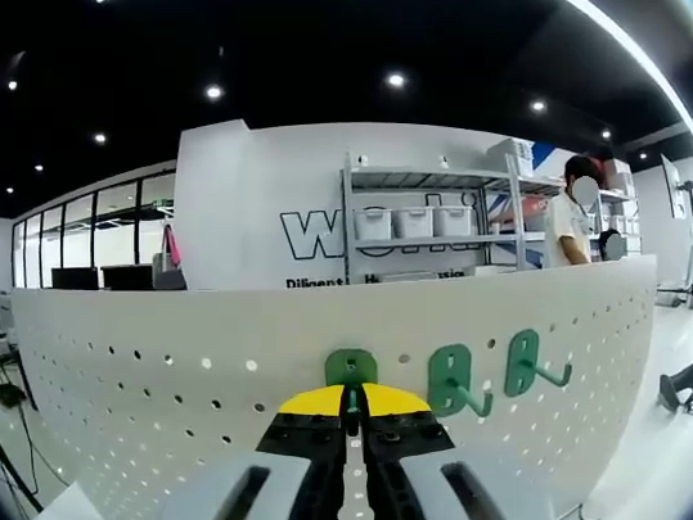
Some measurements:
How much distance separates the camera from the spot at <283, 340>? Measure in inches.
5 in.
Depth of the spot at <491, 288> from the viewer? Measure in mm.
130 mm.
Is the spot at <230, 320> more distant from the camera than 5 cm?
Yes.
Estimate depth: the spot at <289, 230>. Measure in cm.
251 cm.
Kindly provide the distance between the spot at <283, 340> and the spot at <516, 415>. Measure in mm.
157 mm.
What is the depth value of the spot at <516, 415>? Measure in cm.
13 cm.
